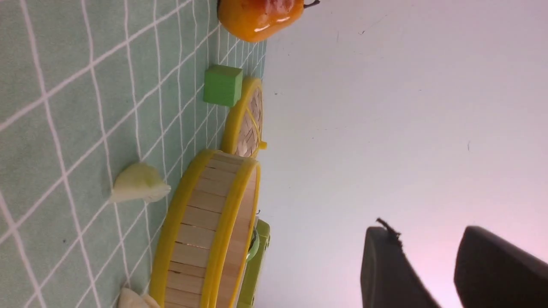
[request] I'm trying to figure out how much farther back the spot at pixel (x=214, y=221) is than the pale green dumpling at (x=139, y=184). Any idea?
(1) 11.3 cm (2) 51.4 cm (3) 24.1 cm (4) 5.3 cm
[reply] 1
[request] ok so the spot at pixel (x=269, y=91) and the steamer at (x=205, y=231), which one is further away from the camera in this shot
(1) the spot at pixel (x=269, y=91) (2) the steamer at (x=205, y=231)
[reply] 1
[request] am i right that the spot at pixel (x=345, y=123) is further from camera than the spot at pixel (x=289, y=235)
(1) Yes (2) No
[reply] 2
